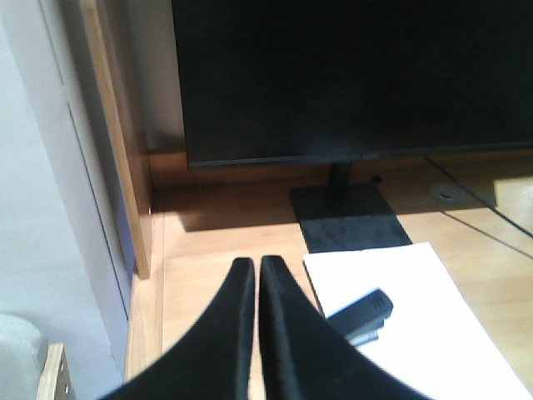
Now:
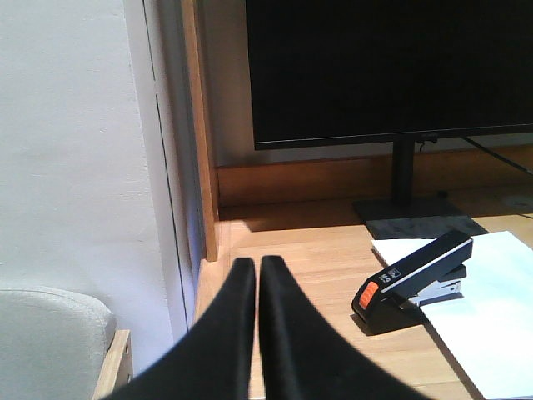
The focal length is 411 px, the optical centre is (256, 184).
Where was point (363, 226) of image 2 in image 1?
[298, 225]
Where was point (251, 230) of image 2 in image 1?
[186, 229]
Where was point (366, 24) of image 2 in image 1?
[316, 44]
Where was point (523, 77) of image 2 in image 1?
[470, 103]
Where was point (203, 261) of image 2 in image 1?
[135, 278]
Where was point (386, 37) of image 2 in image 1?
[336, 59]
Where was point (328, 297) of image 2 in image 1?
hidden
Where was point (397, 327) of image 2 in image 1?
hidden
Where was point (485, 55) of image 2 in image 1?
[437, 80]
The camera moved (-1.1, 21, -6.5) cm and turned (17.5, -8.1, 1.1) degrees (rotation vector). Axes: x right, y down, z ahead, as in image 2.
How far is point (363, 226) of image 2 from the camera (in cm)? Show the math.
Same point in image 1: (298, 225)
Lens distortion: small
Corrected for the turn = (298, 225) rotated by (-17.5, 8.1, -1.1) degrees = (367, 362)
Shift in y = 362 - 226 = 136 px
Pixels from centre = 362 - 184 = 178 px
Depth = (focal length * move down - pixels from centre * move ahead) / shift = (411 * 21 - 178 * (-6.5)) / 136 = (8631 - (-1157)) / 136 = 9788 / 136 = 72.0 cm
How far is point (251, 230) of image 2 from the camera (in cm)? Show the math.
Same point in image 1: (186, 229)
Lens distortion: small
Corrected for the turn = (186, 229) rotated by (-17.5, 8.1, -1.1) degrees = (244, 364)
Shift in y = 364 - 230 = 134 px
Pixels from centre = 364 - 184 = 180 px
Depth = (focal length * move down - pixels from centre * move ahead) / shift = (411 * 21 - 180 * (-6.5)) / 134 = (8631 - (-1170)) / 134 = 9801 / 134 = 73.1 cm
